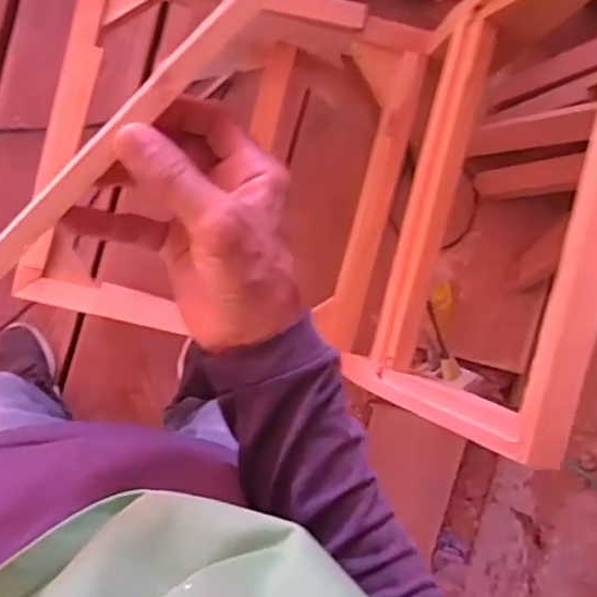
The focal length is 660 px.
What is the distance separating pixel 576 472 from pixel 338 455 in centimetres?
94.9

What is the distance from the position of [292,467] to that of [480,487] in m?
1.139

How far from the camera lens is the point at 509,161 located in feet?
4.045

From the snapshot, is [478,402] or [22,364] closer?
[478,402]

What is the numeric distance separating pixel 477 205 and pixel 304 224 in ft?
1.086

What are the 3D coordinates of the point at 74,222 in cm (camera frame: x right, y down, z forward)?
(-12.0, -4.1, 34.8)

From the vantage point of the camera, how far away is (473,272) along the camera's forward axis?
1.380 meters

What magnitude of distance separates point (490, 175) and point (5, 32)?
0.961m

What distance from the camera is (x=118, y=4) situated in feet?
2.913

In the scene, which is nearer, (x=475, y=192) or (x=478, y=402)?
(x=478, y=402)

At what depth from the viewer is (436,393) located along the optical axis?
72.3 centimetres

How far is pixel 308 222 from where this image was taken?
4.377 feet

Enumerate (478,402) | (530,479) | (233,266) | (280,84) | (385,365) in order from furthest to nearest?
1. (530,479)
2. (280,84)
3. (385,365)
4. (478,402)
5. (233,266)

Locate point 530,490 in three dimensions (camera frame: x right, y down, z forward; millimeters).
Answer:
(430, 361, 1274)

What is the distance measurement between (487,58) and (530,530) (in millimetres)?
849

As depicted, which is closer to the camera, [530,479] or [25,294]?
[25,294]

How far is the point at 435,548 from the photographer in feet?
4.395

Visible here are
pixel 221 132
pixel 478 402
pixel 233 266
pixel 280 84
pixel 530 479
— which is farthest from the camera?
pixel 530 479

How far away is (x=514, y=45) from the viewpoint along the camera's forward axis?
805 mm

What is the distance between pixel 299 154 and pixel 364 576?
1078mm

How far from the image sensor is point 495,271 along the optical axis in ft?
4.415

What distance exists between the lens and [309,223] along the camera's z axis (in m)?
1.331

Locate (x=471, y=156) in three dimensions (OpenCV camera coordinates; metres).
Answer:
(0.315, -0.261, 1.274)
